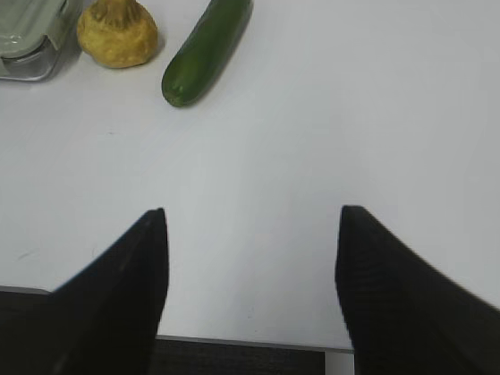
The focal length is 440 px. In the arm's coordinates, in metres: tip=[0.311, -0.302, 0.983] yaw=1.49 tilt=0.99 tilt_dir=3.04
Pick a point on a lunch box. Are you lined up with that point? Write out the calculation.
Lunch box: at (18, 13)
Going straight down, the gripper lands at: (239, 350)
Offset right in the picture ≈ -0.198 m
Offset up in the picture ≈ 0.272 m
Picture right, in the arm's axes = (cos(yaw), sin(yaw)) = (cos(1.49), sin(1.49)) = (0.081, 0.997)
Picture up, in the arm's axes = (-sin(yaw), cos(yaw)) = (-0.997, 0.081)
Move = offset right × picture right + offset up × picture up = -0.198 × (0.081, 0.997) + 0.272 × (-0.997, 0.081) = (-0.287, -0.175) m
Goal = tip + move = (0.311, -0.302) + (-0.287, -0.175) = (0.024, -0.477) m
Distance to move = √((-0.287)² + (-0.175)²) = 0.336 m
Lined up (within 0.02 m)? 0.336 ≥ 0.02, so no
